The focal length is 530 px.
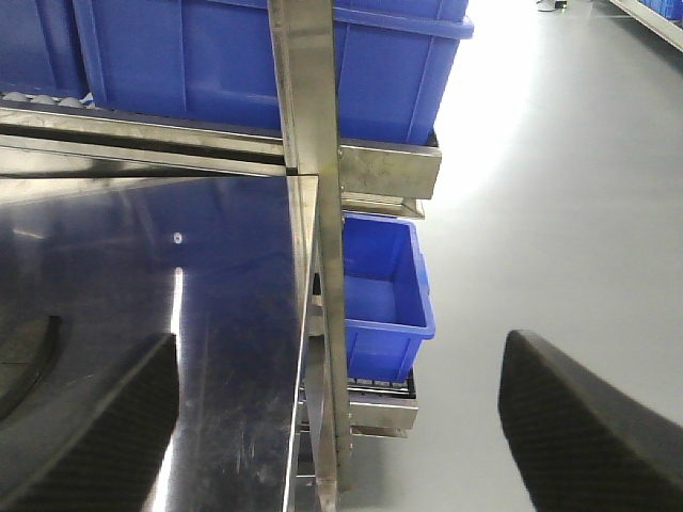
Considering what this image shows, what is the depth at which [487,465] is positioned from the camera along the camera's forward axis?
1.237m

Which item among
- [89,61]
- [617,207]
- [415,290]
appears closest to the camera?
[89,61]

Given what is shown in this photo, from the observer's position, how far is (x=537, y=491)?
10.4 centimetres

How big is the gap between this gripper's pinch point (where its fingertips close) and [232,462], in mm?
264

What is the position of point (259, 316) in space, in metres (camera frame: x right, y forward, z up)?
(-0.068, 0.455, -0.068)

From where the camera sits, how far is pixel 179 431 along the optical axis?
0.367m

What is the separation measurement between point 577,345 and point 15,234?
4.769 ft

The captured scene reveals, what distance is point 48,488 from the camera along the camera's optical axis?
2.66 inches

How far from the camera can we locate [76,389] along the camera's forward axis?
90mm

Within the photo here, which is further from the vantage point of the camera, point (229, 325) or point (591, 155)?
point (591, 155)

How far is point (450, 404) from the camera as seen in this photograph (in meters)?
1.368

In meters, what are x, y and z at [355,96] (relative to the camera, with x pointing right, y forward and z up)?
(0.022, 0.688, 0.184)

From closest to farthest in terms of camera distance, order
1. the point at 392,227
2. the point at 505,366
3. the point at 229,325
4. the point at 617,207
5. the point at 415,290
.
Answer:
the point at 505,366, the point at 229,325, the point at 415,290, the point at 392,227, the point at 617,207

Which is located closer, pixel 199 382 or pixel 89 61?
pixel 199 382

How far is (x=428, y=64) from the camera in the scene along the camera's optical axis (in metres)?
0.664

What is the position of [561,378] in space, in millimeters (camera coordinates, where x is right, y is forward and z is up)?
(40, 95, -25)

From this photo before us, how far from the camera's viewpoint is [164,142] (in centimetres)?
67.9

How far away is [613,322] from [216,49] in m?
1.454

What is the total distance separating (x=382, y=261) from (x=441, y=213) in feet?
2.606

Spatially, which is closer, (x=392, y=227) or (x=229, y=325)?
(x=229, y=325)

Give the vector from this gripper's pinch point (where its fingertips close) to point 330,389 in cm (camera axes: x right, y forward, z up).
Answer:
(-1.5, 79.8, -23.5)

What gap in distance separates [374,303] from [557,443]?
3.939 feet

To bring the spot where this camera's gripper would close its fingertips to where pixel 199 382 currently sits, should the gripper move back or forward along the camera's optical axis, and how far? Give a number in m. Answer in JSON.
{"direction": "forward", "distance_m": 0.280}

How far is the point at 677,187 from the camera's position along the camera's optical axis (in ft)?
7.296

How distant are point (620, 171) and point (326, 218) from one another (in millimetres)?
2077

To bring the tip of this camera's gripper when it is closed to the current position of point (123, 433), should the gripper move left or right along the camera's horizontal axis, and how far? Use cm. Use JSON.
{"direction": "left", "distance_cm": 3.7}

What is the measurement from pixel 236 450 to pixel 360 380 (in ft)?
2.501
